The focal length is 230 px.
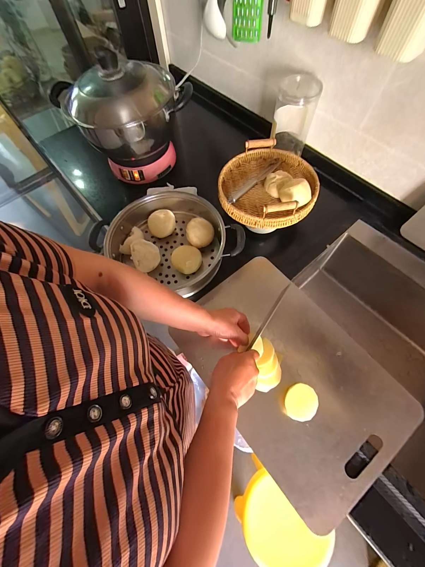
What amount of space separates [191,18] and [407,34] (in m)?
0.677

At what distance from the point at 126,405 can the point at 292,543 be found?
899mm

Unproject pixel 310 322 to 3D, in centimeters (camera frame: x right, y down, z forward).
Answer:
(21.6, 8.7, 50.4)

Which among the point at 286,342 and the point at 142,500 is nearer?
the point at 142,500

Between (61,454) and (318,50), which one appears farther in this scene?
(318,50)

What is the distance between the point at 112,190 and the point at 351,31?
3.087ft

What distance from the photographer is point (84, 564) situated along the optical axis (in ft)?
0.432

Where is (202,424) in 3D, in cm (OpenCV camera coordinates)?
(-1.4, 19.4, 31.5)

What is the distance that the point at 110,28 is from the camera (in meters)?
1.341

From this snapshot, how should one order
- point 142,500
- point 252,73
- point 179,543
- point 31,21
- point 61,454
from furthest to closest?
point 31,21, point 252,73, point 179,543, point 142,500, point 61,454

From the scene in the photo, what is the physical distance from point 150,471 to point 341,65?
782 mm

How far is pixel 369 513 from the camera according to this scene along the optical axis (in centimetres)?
37.3

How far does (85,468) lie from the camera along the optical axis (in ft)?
0.503

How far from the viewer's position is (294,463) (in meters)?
0.406

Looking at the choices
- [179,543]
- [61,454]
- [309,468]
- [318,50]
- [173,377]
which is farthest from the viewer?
[318,50]

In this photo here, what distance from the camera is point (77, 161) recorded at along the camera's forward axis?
3.000ft

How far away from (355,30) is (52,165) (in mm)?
996

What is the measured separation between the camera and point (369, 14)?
0.389 metres

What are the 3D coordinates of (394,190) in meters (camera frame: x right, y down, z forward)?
(0.452, -0.230, 0.567)

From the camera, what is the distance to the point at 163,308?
0.366 m

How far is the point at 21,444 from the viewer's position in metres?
0.132

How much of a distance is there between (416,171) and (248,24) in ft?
1.618

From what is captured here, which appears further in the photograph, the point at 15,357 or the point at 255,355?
the point at 255,355
